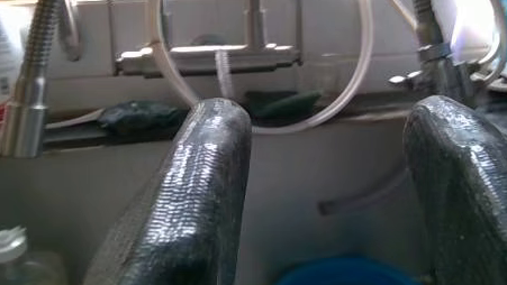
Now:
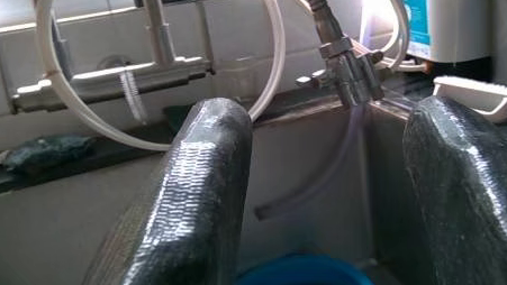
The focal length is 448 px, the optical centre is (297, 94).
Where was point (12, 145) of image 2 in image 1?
[109, 104]
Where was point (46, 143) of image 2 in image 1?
[138, 107]
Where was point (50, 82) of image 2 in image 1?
[151, 51]
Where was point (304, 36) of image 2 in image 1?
[392, 41]
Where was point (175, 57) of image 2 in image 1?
[267, 44]
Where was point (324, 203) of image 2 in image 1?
[388, 210]
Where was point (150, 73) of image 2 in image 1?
[242, 55]
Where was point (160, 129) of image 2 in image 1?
hidden
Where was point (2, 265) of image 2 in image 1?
[85, 212]
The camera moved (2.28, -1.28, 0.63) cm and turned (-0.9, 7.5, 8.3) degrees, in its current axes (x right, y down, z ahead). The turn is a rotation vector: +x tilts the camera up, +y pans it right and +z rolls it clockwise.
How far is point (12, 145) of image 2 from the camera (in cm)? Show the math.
In image 1: (109, 104)
Lens distortion: small
With the camera's turn undone = (109, 104) rotated by (0.9, -7.5, -8.3) degrees = (39, 131)
Disparity in x = 39 - 12 = 27 px
Pixels from centre = 39 - 297 = -258 px
Depth = (focal length * move right - pixels from centre * move ahead) / disparity = (448 * 2.28 - (-258) * 0.63) / 27 = (1021.44 - (-162.54)) / 27 = 1183.98 / 27 = 43.9 cm
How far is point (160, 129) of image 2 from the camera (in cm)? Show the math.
In image 1: hidden, so can't triangulate
Estimated depth: about 44.3 cm
